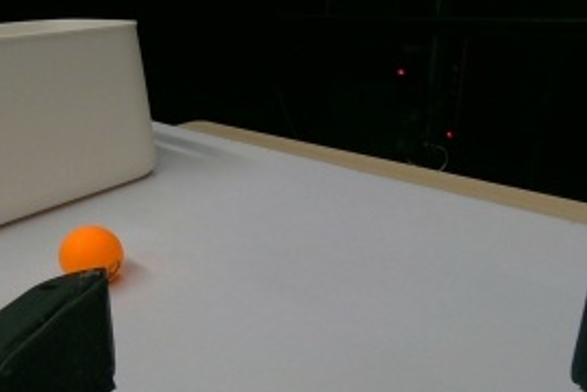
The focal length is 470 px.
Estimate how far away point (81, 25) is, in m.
0.517
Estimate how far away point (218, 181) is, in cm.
48.8
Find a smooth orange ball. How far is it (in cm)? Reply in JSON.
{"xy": [92, 247], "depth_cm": 30.0}
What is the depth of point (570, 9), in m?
1.480
